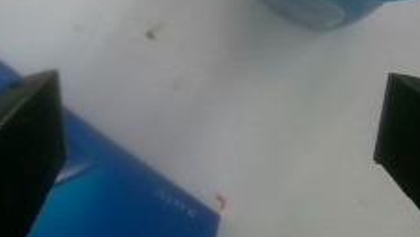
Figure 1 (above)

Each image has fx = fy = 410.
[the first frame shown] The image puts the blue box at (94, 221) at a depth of 8 in.
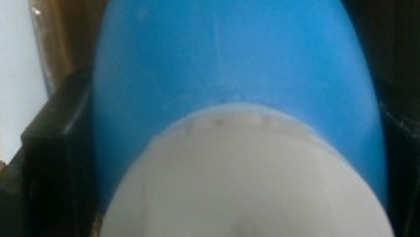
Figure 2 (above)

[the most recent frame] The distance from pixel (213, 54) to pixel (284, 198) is 1 in.
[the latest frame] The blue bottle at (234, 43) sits 3 in from the camera.
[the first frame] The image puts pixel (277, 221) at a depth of 12 in.
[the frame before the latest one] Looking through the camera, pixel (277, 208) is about 12 in away.
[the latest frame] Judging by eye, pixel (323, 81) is 3 in from the camera.
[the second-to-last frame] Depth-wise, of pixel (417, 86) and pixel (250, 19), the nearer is pixel (417, 86).
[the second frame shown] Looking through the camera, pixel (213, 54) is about 3 in away.
